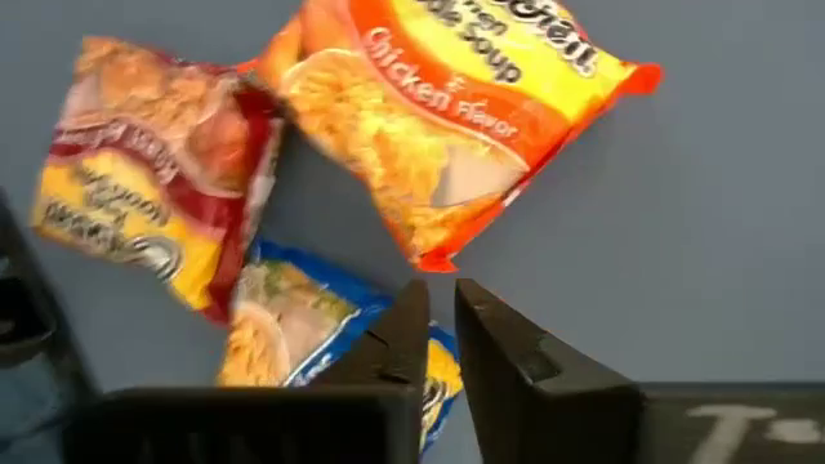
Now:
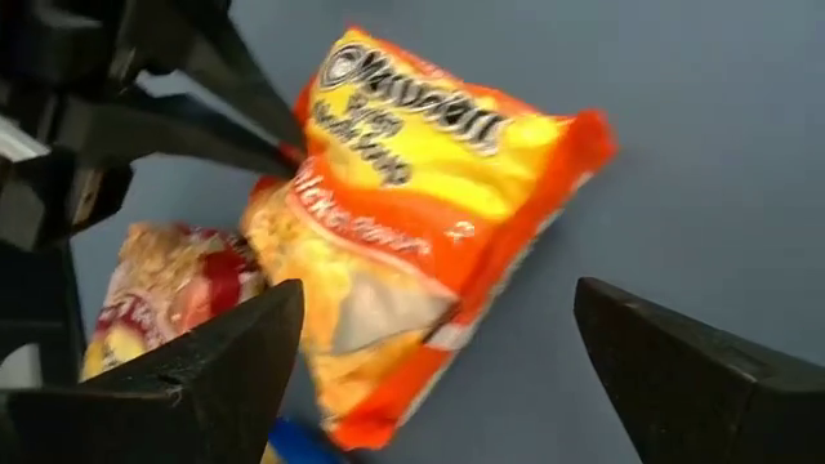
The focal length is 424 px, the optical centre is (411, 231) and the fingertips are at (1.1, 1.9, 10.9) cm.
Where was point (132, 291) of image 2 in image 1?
[120, 117]
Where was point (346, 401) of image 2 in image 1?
[432, 241]
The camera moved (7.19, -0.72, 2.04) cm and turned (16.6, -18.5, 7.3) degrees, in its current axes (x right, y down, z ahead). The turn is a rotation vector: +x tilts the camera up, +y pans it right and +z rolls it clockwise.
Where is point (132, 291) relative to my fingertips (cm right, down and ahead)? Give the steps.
Match in image 1: (120, 117)
Lens distortion: small
With the camera's turn undone = (120, 117) rotated by (-16.6, 18.5, -7.3) degrees = (291, 274)
Parallax in x = 291 - 132 = 159 px
Pixels from centre = 291 - 411 = -120 px
Depth = (focal length * move right - pixels from centre * move ahead) / parallax = (424 * 7.19 - (-120) * 2.04) / 159 = (3048.56 - (-244.8)) / 159 = 3293.36 / 159 = 20.7 cm
Right of the camera ≈ -13.8 cm
Down from the camera ≈ 3.0 cm
Offset = (right, down, depth) - fingertips = (-13.8, 3.0, 20.7) - (1.1, 1.9, 10.9) = (-14.9, 1.1, 9.8) cm
Between the fingers? no
